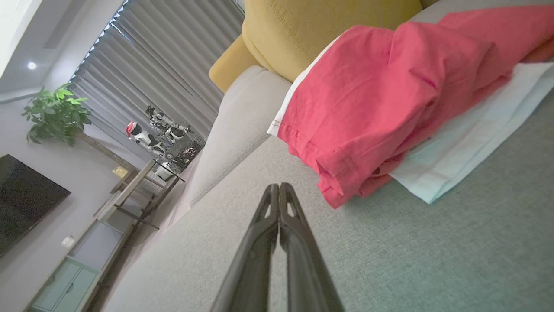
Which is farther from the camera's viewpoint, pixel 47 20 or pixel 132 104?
pixel 132 104

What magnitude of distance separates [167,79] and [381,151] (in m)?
4.017

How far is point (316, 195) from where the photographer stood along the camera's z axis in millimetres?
223

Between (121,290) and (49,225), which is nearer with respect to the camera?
(121,290)

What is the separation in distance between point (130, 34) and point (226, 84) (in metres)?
1.756

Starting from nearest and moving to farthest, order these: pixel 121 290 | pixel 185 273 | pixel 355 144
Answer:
1. pixel 355 144
2. pixel 185 273
3. pixel 121 290

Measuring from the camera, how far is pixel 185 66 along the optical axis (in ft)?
10.963

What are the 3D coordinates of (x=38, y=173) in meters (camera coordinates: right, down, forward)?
(-2.651, 0.000, 2.243)

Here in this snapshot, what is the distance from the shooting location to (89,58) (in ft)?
10.137

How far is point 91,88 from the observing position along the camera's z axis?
3.269 meters

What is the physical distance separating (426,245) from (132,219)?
9.908ft

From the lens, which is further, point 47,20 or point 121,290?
point 47,20

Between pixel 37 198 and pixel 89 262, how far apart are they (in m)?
0.949

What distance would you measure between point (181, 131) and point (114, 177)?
1159 mm

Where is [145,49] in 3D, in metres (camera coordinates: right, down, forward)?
(-1.998, -1.872, 3.156)

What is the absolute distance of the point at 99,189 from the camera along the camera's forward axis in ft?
9.081

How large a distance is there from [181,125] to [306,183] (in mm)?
3561

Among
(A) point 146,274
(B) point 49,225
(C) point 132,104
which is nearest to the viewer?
(A) point 146,274

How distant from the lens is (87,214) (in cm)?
245.1

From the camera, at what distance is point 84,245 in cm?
196.8

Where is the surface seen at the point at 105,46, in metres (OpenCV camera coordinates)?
(-2.549, -1.892, 3.055)

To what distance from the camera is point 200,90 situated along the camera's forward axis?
353.6cm

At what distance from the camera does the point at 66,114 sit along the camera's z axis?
2.633 meters
